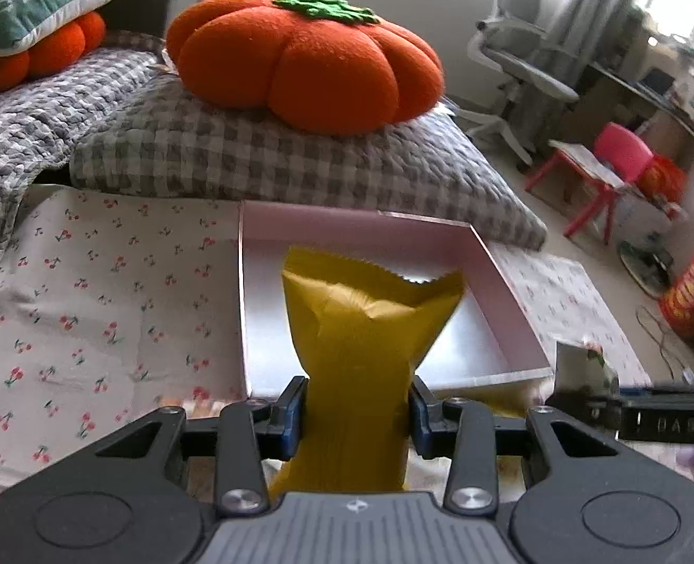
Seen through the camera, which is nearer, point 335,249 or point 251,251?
point 251,251

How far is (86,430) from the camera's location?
20.6cm

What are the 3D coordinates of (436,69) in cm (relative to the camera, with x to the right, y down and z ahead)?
(11.3, -27.3, 43.8)

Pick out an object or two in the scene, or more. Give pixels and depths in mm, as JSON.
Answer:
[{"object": "cherry-print cloth", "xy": [96, 305], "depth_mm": 274}, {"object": "orange pumpkin cushion", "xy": [306, 63], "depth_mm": 347}, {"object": "grey checked quilt", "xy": [264, 158], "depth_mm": 404}, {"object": "pink tray", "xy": [511, 300], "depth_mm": 356}, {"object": "yellow snack packet", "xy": [359, 336], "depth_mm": 124}]

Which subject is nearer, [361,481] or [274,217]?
[361,481]

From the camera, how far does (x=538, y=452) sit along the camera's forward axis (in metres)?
0.073

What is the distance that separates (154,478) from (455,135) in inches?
24.06

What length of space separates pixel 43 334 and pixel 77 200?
0.169m

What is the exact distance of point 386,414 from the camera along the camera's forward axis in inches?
4.67

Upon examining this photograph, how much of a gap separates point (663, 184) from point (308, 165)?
1.641 meters

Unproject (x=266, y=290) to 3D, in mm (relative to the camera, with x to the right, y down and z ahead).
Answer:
(-70, 7, 334)

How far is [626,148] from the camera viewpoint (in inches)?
51.69

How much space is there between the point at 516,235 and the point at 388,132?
0.754 feet

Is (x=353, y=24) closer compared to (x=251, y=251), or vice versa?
(x=251, y=251)

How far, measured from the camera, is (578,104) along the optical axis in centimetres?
184.0

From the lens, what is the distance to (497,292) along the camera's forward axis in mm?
376

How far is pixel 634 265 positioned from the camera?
1413 millimetres

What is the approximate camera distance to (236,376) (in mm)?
273
